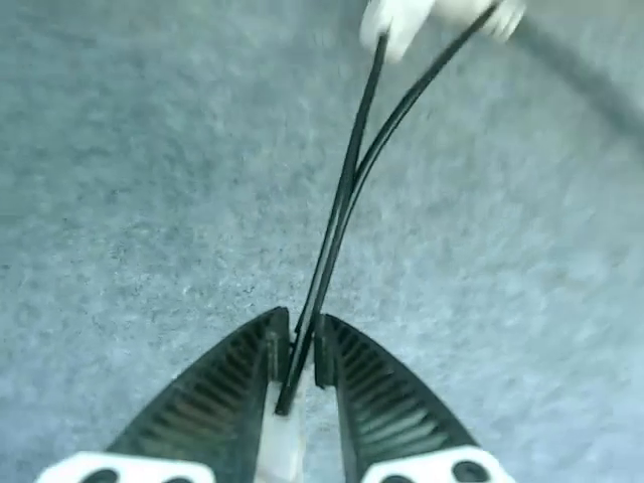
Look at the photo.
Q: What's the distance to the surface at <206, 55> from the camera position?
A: 18.7 cm.
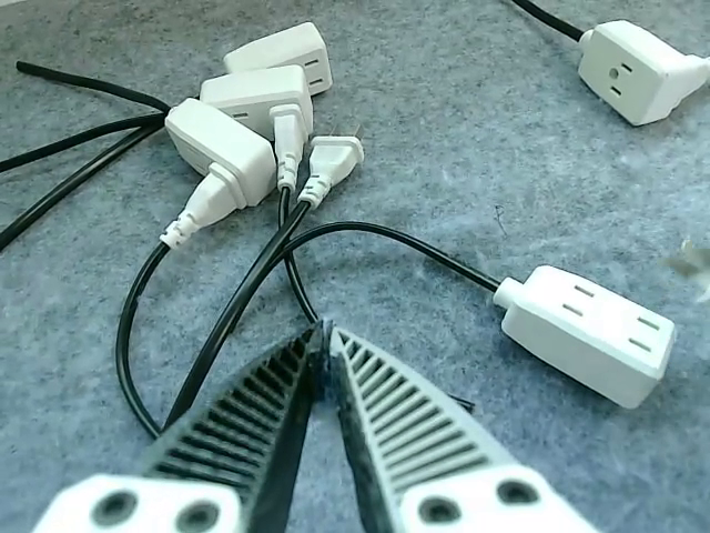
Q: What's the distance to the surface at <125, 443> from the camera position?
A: 16.9 cm.
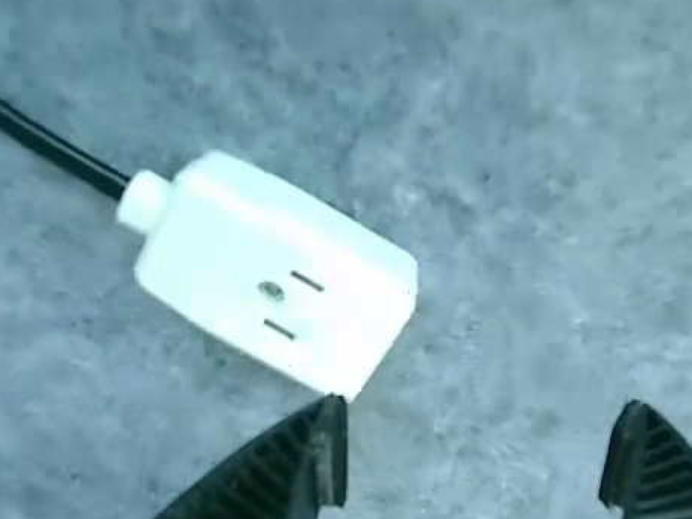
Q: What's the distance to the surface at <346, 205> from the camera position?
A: 13.8 cm.
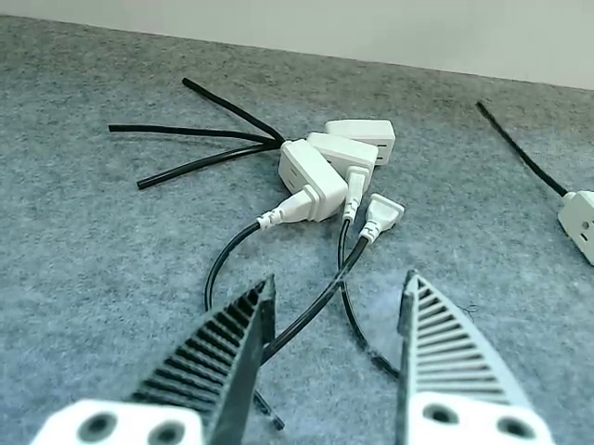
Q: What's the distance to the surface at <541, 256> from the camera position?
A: 27.1 cm.
